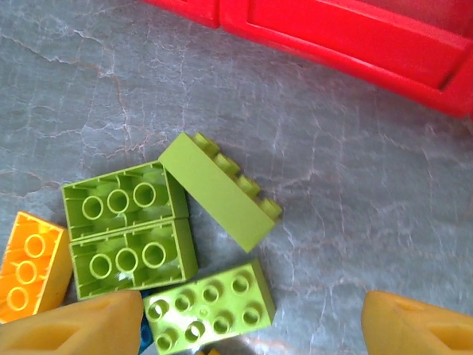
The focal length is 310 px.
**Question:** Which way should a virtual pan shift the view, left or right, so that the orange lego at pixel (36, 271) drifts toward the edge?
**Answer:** right

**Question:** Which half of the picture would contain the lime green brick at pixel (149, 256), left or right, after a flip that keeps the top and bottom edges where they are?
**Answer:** right

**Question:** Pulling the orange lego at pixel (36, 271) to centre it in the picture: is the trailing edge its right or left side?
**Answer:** left

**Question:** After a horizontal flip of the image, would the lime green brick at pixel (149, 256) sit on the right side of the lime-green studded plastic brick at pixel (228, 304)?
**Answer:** yes

